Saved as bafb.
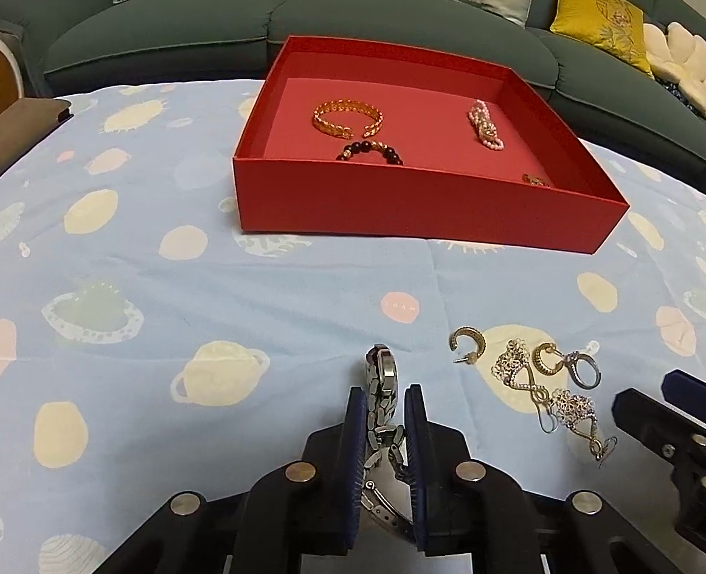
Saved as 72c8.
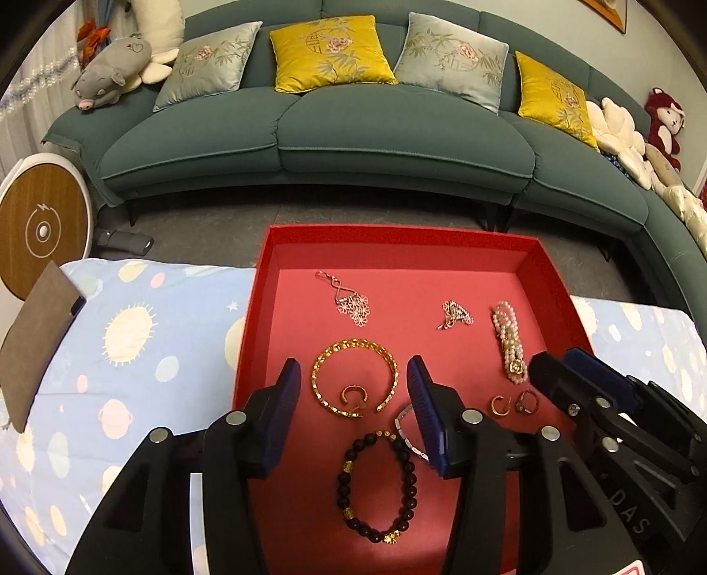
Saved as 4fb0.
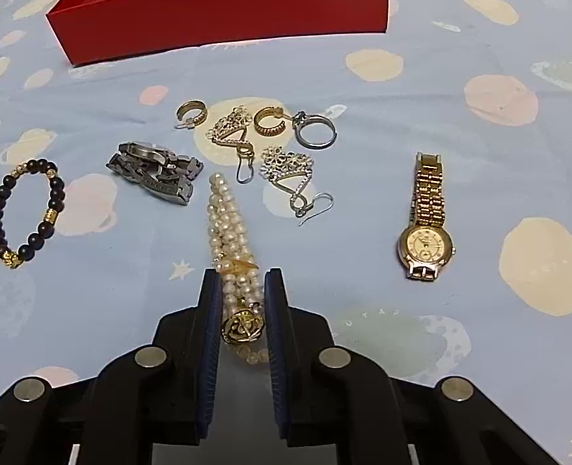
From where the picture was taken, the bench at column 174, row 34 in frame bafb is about 670 millimeters away.
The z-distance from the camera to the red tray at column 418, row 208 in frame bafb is 196 millimeters.
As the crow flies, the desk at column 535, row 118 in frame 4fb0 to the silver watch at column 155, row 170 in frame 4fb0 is 206 millimeters.
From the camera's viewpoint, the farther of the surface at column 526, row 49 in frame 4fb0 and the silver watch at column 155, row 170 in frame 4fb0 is the surface at column 526, row 49 in frame 4fb0.
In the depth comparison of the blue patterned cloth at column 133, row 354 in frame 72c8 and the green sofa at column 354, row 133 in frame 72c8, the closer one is the blue patterned cloth.
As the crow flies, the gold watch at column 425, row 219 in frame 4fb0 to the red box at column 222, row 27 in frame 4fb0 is 179 millimeters.
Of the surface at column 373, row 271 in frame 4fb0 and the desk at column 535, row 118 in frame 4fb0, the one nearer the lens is the surface at column 373, row 271 in frame 4fb0.
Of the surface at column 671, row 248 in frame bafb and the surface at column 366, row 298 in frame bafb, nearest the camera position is the surface at column 366, row 298 in frame bafb.
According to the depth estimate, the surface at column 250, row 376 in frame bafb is 156 millimeters from the camera.
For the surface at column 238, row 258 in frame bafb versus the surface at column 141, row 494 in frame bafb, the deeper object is the surface at column 238, row 258 in frame bafb.
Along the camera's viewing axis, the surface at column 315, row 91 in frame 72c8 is 675 millimeters out.
